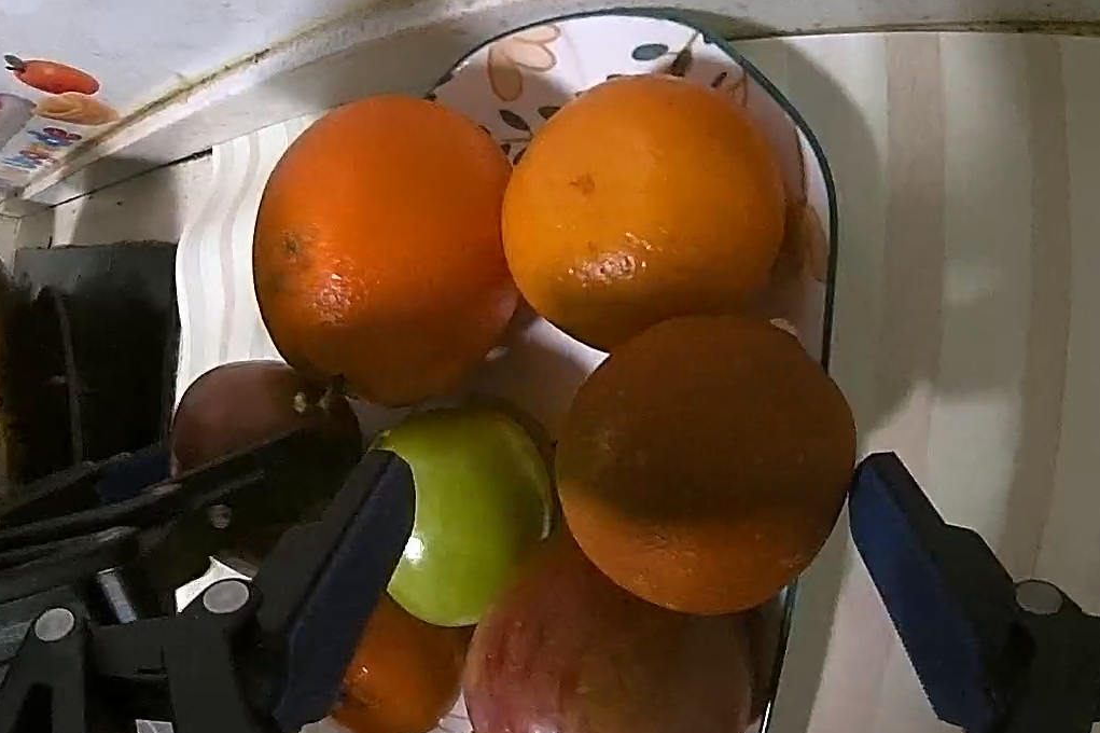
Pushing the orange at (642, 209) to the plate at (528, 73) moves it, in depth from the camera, farther
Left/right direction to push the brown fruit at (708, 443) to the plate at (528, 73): left.
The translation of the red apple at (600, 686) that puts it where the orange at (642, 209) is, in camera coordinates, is 0.3 in to the right, 3.5 in up and 0.7 in forward.
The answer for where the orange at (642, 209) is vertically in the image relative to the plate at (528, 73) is down.
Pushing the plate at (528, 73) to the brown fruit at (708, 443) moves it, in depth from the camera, closer
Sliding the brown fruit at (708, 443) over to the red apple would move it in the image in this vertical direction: down.
